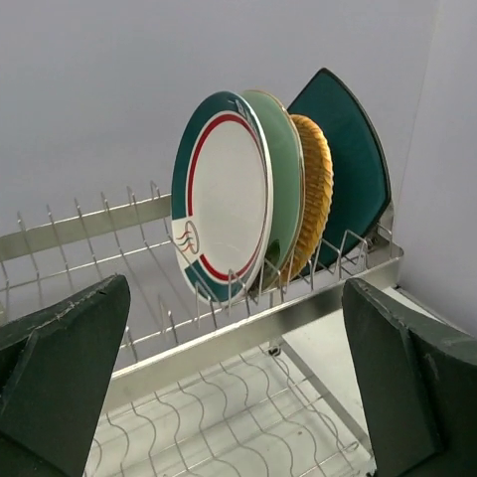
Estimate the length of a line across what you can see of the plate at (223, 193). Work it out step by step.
Actual size ≈ 19.1 cm
Opposite edges: (217, 301), (227, 91)
Size in pixels = √((227 − 217)² + (301 − 91)²) = 210 px
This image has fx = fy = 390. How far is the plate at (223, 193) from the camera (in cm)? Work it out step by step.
Depth = focal length × actual size ÷ size in pixels = 390 × 19.1 ÷ 210 = 35.5 cm
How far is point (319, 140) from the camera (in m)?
0.348
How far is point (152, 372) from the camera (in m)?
0.263
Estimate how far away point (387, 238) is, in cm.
38.1
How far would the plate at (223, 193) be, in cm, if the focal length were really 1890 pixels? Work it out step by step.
Depth = focal length × actual size ÷ size in pixels = 1890 × 19.1 ÷ 210 = 171.9 cm
